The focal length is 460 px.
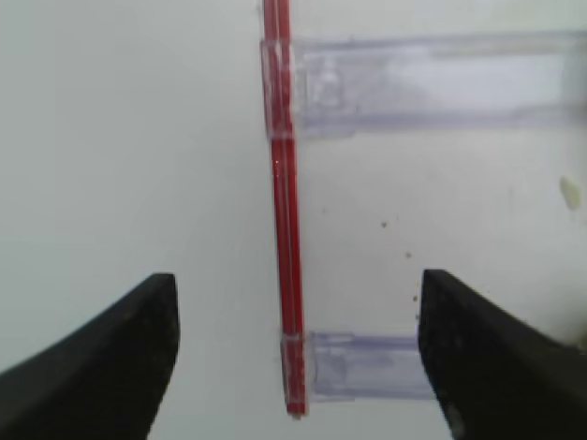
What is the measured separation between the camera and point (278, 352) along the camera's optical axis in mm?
248

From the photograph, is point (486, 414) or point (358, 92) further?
point (358, 92)

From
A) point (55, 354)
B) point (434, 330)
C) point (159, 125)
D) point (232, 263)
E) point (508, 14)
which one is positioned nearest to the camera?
point (55, 354)

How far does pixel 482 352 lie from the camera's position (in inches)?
3.39

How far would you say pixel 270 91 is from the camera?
195 millimetres

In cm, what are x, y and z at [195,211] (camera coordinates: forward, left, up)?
(22.1, 4.7, 0.4)

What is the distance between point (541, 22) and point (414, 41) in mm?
47

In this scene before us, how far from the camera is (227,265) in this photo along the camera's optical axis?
0.231m

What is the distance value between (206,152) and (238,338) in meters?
0.102

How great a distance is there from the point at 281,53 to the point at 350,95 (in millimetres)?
34

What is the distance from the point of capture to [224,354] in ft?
0.831

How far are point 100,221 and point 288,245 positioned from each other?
95mm

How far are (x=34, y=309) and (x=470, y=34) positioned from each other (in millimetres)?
257

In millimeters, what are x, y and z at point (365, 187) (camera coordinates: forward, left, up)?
(206, -33, 15)

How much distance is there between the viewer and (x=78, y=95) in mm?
206

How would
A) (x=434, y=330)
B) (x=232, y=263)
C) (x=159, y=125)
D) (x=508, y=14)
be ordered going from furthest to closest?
1. (x=232, y=263)
2. (x=159, y=125)
3. (x=508, y=14)
4. (x=434, y=330)

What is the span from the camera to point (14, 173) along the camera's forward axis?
8.90 inches

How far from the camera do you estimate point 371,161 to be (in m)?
0.201

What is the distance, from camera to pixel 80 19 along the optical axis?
193 mm

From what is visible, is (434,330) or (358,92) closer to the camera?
(434,330)

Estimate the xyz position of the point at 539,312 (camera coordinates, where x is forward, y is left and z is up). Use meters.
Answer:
(0.219, -0.116, -0.043)

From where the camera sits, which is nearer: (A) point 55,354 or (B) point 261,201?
(A) point 55,354

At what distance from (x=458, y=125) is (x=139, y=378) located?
0.155 metres
